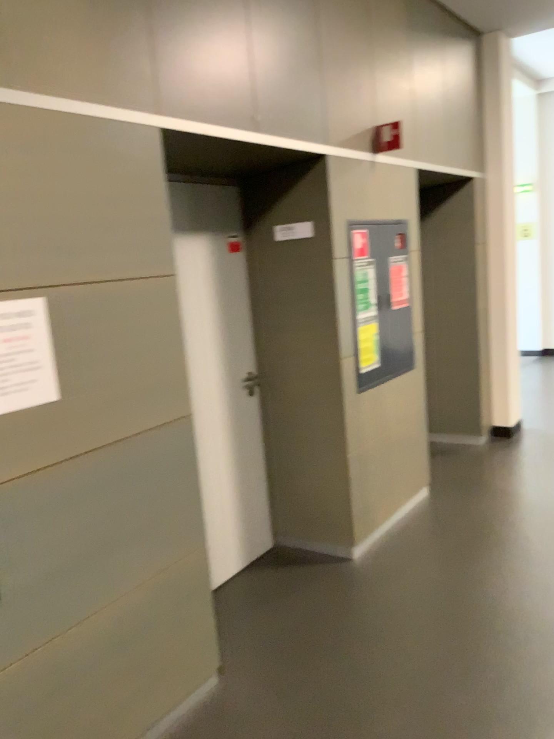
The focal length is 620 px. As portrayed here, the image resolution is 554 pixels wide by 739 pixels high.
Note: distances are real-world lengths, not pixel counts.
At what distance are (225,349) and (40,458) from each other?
1.50 m

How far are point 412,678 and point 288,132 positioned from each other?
2.26m

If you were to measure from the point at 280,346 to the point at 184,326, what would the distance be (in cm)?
66

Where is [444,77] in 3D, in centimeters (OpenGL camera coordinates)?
(110, 185, -405)

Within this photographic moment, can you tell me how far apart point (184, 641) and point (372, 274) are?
2030 millimetres

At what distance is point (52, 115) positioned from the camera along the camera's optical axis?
1.74 m

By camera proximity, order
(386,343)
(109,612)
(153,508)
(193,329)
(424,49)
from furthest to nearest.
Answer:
1. (424,49)
2. (386,343)
3. (193,329)
4. (153,508)
5. (109,612)

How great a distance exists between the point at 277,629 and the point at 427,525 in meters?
1.26

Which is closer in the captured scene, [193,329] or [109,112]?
[109,112]

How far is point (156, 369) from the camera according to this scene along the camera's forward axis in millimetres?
2084

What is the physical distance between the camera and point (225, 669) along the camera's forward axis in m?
2.48

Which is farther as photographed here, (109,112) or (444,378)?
(444,378)

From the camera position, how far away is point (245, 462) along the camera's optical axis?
10.8 ft

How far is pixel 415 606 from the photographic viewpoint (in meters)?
2.81

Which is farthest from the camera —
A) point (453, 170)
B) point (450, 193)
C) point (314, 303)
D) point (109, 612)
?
point (450, 193)

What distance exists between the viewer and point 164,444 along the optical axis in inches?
83.8

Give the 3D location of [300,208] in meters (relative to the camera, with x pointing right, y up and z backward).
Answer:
(0.12, 0.77, -3.11)

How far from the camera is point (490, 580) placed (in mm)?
2969

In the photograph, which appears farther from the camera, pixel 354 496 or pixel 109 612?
pixel 354 496

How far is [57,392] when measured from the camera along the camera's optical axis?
69.9 inches

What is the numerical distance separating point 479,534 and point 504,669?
1133 mm

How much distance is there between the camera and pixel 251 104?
2.46m

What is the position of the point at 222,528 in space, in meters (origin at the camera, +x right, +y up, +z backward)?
(-0.27, -0.84, -3.13)
